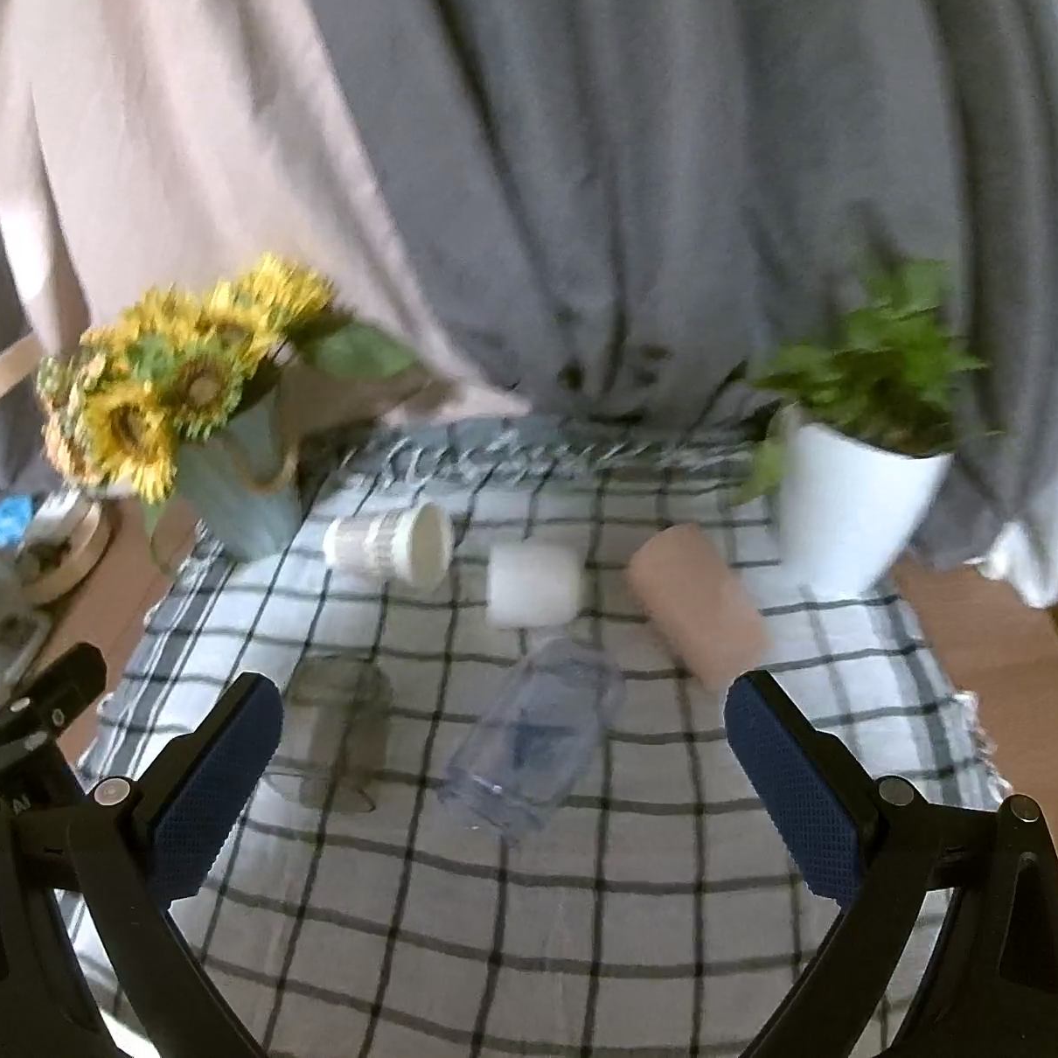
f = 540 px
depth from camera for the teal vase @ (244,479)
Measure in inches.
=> About 18 inches from the camera.
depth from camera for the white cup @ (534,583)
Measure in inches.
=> About 15 inches from the camera.
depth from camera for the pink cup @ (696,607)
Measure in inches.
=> About 14 inches from the camera.
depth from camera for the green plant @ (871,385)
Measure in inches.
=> About 13 inches from the camera.
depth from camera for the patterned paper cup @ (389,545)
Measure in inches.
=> About 17 inches from the camera.
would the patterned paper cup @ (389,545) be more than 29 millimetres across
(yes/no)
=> yes
